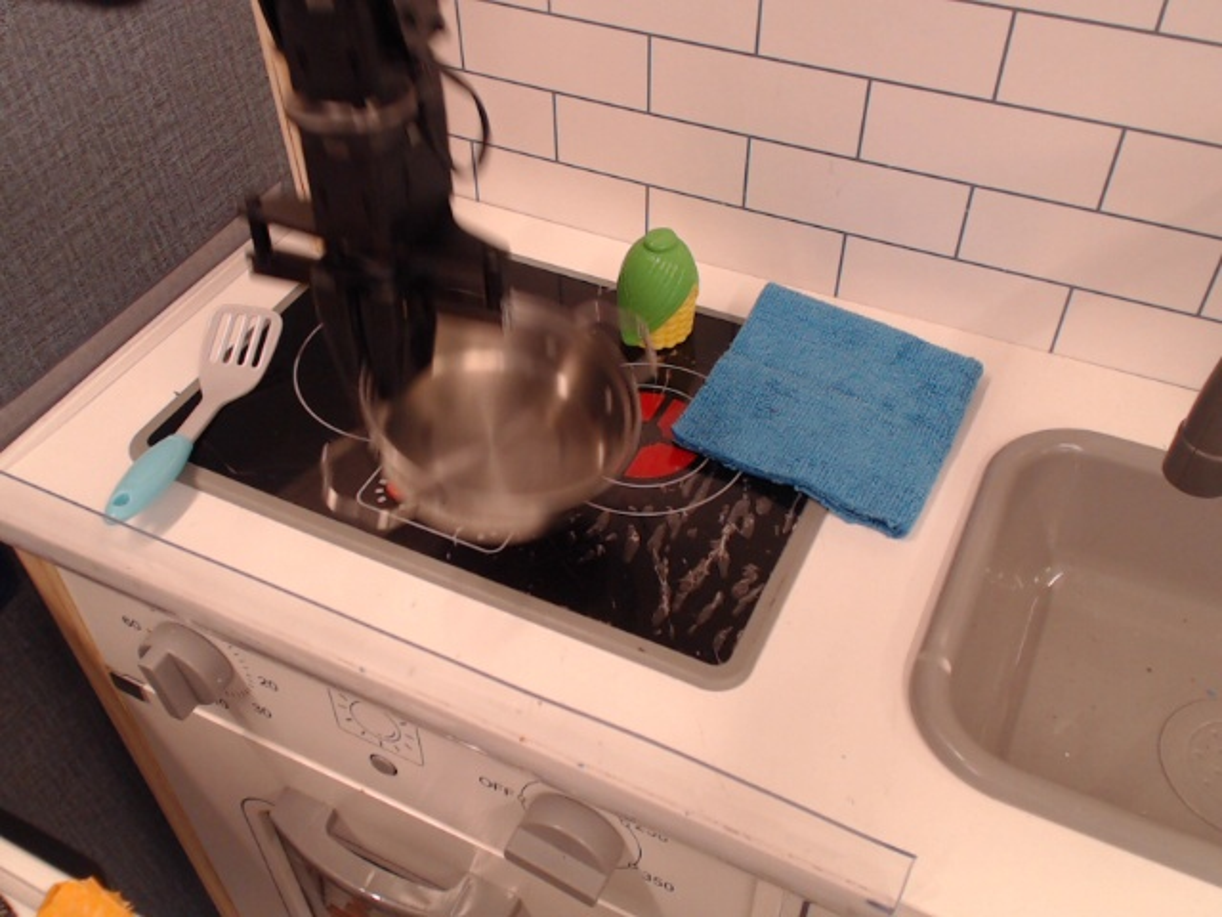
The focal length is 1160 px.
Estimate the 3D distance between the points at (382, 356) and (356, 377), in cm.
1.9
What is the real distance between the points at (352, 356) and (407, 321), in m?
0.032
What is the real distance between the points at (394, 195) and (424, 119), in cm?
2.9
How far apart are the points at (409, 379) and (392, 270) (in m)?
0.042
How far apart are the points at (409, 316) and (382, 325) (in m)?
0.011
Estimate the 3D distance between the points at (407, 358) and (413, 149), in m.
0.072
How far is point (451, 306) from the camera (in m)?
0.398
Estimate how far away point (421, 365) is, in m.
0.436
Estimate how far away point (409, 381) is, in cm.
41.9
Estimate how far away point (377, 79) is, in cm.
35.0
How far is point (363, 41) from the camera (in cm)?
34.2
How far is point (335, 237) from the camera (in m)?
0.389
